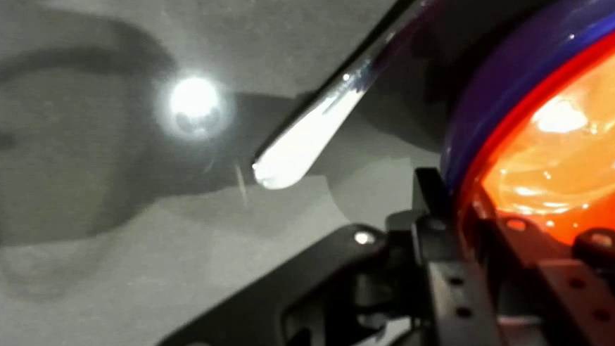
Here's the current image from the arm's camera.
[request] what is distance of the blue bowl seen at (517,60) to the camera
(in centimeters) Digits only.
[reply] 12.8
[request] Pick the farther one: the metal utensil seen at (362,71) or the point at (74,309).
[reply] point at (74,309)
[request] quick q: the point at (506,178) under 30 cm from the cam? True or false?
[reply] true
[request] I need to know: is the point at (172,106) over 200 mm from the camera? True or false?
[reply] false
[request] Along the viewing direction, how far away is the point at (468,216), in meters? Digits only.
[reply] 0.143
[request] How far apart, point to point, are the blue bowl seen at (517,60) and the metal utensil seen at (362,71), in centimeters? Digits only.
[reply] 5.3
